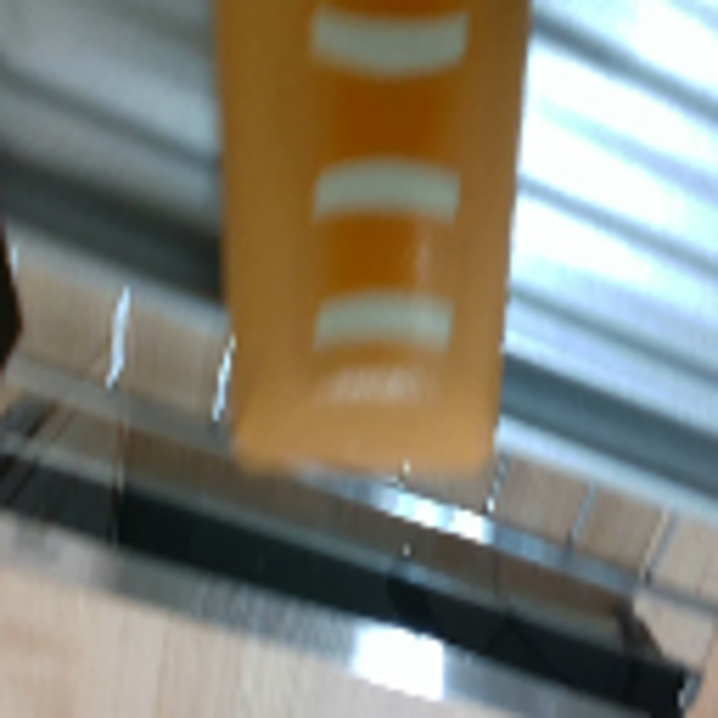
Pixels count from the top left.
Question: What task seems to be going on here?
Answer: The gripper seems to be reaching toward or working near a shiny metal object, but the exact task isn't clear.

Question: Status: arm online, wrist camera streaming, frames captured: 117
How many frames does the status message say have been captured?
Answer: The status message says 117 frames have been captured.

Question: distance from camera to point (546, 653) (inches)? Format: JSON
Answer: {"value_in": 10.0}

Question: For this image, determine the depth of the spot at (373, 227). (in inches) Format: JSON
Answer: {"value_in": 4.3}

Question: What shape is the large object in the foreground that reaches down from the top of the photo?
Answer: Roughly rectangular

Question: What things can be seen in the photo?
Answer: Orange gripper finger, shiny ridged metal, thin bars, dark strip, light wooden surface

Question: Who's closer to the camera, point (187, 586) or point (586, 210)? Format: JSON
Answer: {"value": "point (586, 210)"}

